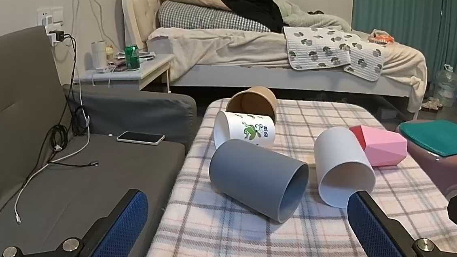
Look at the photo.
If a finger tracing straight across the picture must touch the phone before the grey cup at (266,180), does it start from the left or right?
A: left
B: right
A
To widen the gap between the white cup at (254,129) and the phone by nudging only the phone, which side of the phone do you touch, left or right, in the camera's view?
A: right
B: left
A
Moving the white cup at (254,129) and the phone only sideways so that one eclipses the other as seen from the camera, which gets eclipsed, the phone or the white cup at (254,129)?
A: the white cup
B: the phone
B
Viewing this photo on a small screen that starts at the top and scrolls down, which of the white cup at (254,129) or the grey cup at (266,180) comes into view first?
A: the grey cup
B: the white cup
B
